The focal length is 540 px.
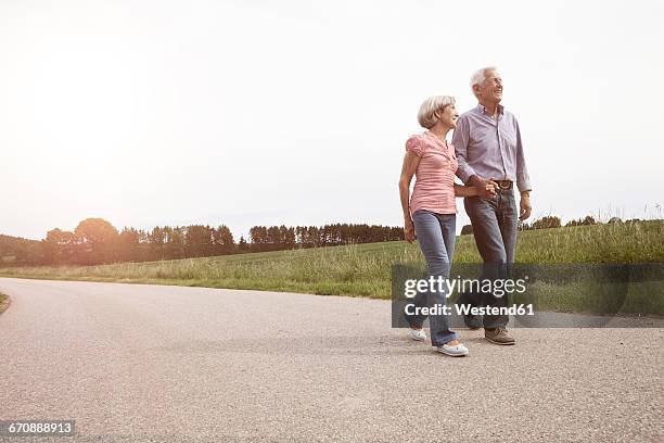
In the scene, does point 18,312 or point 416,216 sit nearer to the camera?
point 416,216

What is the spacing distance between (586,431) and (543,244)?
9.54 meters

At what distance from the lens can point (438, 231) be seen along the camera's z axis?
170 inches

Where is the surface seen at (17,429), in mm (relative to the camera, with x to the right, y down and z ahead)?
(-1608, 1063, 2752)

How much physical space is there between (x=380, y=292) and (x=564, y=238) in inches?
181

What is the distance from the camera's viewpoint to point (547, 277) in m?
8.33

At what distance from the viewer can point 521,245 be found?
1163 cm

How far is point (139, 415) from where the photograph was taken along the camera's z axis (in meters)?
2.90

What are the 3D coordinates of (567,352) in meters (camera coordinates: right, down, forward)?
(1.78, 0.98, 4.05)

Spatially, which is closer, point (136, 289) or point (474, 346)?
point (474, 346)

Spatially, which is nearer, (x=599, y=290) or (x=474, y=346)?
(x=474, y=346)

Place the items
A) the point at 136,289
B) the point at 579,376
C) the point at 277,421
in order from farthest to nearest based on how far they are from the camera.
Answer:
the point at 136,289 → the point at 579,376 → the point at 277,421

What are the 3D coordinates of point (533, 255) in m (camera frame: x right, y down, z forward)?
(3.76, 0.64, 10.05)

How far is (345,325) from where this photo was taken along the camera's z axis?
5.94 meters

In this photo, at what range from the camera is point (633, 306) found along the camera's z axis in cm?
575

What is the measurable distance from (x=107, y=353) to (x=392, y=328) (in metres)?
2.76

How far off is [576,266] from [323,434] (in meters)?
6.68

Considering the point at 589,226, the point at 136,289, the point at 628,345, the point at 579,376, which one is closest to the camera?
the point at 579,376

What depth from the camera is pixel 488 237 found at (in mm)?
4598

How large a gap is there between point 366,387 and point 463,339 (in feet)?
5.84

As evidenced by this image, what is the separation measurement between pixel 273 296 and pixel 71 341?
461 cm

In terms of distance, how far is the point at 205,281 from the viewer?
53.8ft

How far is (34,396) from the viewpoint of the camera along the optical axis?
11.1 feet
